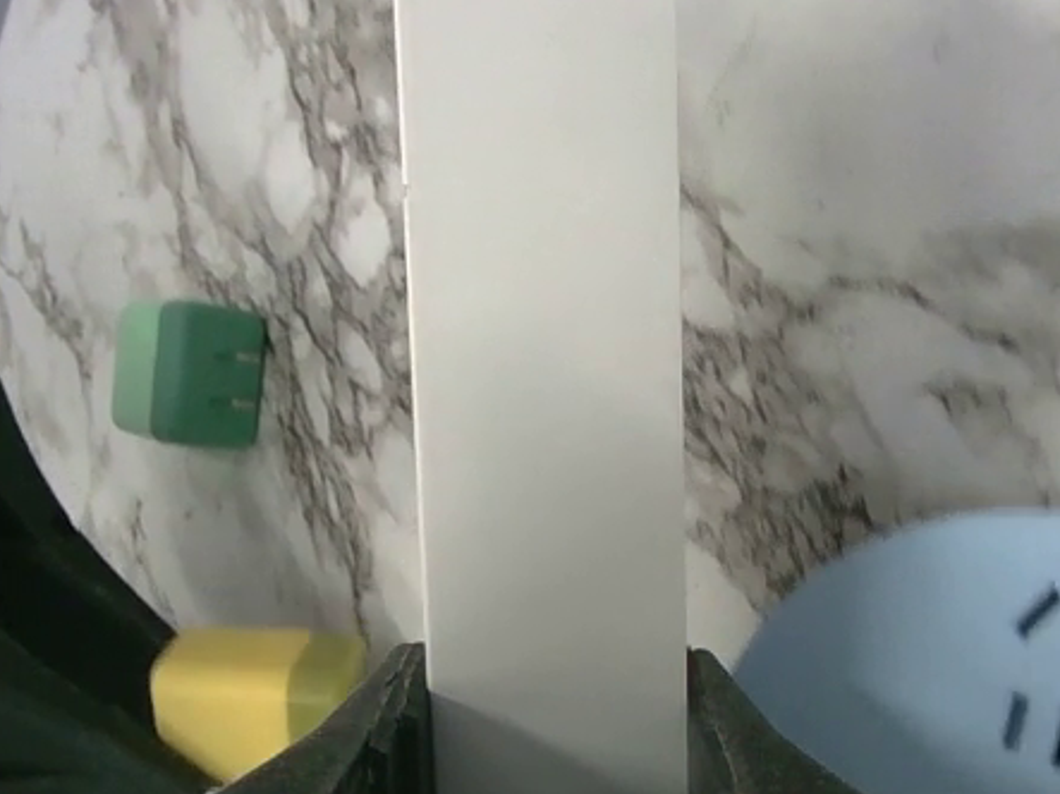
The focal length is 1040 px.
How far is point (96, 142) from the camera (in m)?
0.388
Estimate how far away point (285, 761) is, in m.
0.100
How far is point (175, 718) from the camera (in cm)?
23.9
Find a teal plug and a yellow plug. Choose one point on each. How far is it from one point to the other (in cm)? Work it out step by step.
Teal plug: pixel (190, 343), depth ≈ 28.9 cm
Yellow plug: pixel (247, 682), depth ≈ 23.4 cm
Gap across the image ≈ 9.4 cm
Depth gap = 28.9 - 23.4 = 5.5 cm
Straight-line distance = √(gap across the image² + depth gap²) = √(9.4² + 5.5²) = 10.9 cm
